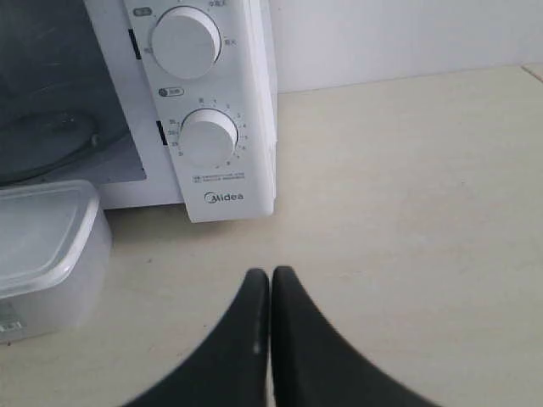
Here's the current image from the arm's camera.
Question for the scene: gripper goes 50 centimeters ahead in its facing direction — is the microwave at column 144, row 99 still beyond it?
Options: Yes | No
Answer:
No
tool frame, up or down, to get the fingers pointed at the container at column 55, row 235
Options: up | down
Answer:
down
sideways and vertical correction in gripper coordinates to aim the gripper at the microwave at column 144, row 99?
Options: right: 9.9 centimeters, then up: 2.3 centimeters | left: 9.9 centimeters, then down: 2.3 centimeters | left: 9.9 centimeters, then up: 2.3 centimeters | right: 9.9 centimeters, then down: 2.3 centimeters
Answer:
left: 9.9 centimeters, then up: 2.3 centimeters
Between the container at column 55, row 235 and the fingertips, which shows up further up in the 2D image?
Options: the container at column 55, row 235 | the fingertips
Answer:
the container at column 55, row 235
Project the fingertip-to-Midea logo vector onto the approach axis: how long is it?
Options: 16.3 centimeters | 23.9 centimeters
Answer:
23.9 centimeters
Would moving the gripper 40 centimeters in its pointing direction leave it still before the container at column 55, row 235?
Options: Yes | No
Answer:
No
